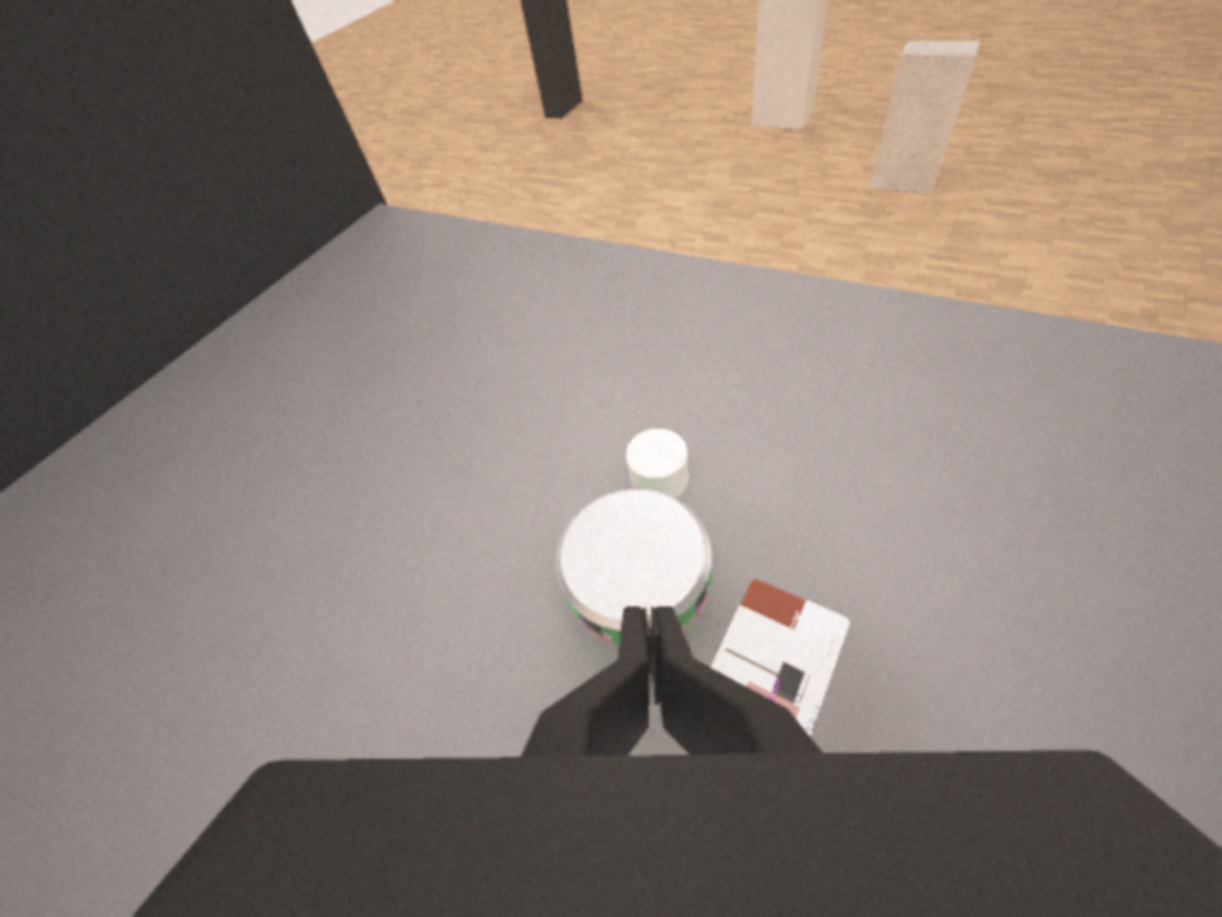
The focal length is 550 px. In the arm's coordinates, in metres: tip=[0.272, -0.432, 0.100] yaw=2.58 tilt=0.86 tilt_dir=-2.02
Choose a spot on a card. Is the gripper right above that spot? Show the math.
Card: at (783, 648)
Going straight down, the gripper lands at: (673, 741)
Error right in the image ≈ 0.061 m
Error up in the image ≈ 0.042 m
Image right, in the arm's axes = (cos(yaw), sin(yaw)) = (cos(2.58), sin(2.58)) = (-0.846, 0.533)
Image up, in the arm's axes = (-sin(yaw), cos(yaw)) = (-0.533, -0.846)
Move = error right · image right + error up · image up = 0.061 · (-0.846, 0.533) + 0.042 · (-0.533, -0.846) = (-0.074, -0.003) m
Goal = tip + move = (0.272, -0.432) + (-0.074, -0.003) = (0.198, -0.435) m
Distance to move = √((-0.074)² + (-0.003)²) = 0.074 m
Lined up (within 0.02 m)? 0.074 ≥ 0.02, so no
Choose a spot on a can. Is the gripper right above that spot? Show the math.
Can: at (632, 560)
Going straight down, the gripper lands at: (673, 741)
Error right in the image ≈ -0.013 m
Error up in the image ≈ 0.081 m
Image right, in the arm's axes = (cos(yaw), sin(yaw)) = (cos(2.58), sin(2.58)) = (-0.846, 0.533)
Image up, in the arm's axes = (-sin(yaw), cos(yaw)) = (-0.533, -0.846)
Move = error right · image right + error up · image up = -0.013 · (-0.846, 0.533) + 0.081 · (-0.533, -0.846) = (-0.032, -0.075) m
Goal = tip + move = (0.272, -0.432) + (-0.032, -0.075) = (0.240, -0.507) m
Distance to move = √((-0.032)² + (-0.075)²) = 0.082 m
Lined up (within 0.02 m)? 0.082 ≥ 0.02, so no
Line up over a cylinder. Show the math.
Cylinder: at (657, 463)
Going straight down, the gripper lands at: (673, 741)
Error right in the image ≈ 0.003 m
Error up in the image ≈ 0.147 m
Image right, in the arm's axes = (cos(yaw), sin(yaw)) = (cos(2.58), sin(2.58)) = (-0.846, 0.533)
Image up, in the arm's axes = (-sin(yaw), cos(yaw)) = (-0.533, -0.846)
Move = error right · image right + error up · image up = 0.003 · (-0.846, 0.533) + 0.147 · (-0.533, -0.846) = (-0.081, -0.123) m
Goal = tip + move = (0.272, -0.432) + (-0.081, -0.123) = (0.191, -0.555) m
Distance to move = √((-0.081)² + (-0.123)²) = 0.147 m
Lined up before moving (within 0.02 m)? 0.147 ≥ 0.02, so no
